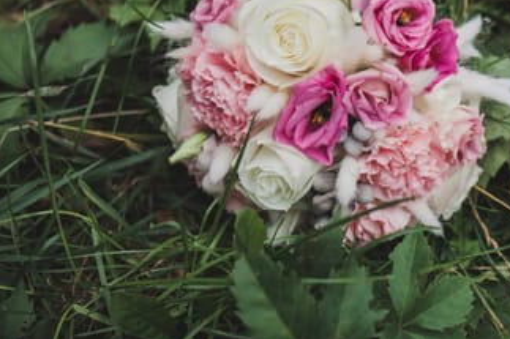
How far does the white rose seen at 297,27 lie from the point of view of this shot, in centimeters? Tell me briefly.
The depth of the white rose seen at 297,27 is 73cm.
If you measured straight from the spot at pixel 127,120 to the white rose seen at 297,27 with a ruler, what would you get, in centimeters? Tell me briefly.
Straight-line distance, the spot at pixel 127,120 to the white rose seen at 297,27: 22cm.
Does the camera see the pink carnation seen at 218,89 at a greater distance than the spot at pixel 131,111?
no
